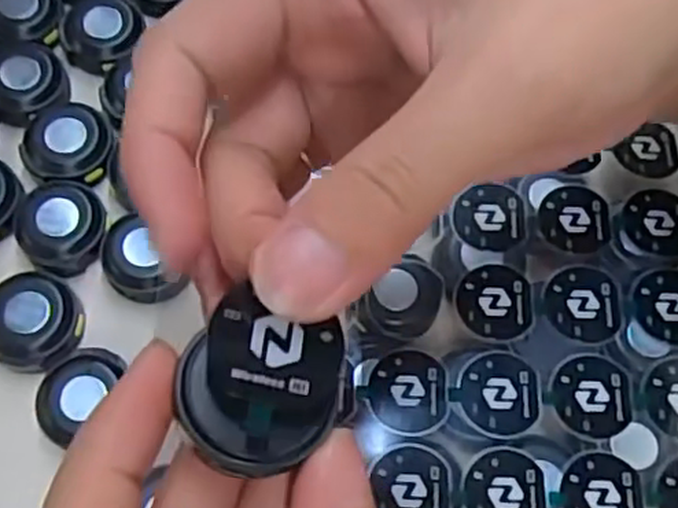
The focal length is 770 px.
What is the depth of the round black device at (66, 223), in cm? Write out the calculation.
Edges: (61, 180), (61, 277)
Actual size ≈ 3.2 cm
Size in the image = 277 − 180 = 97 px
Depth = focal length × actual size / size in the image = 770 × 3.2 / 97 = 25.4 cm
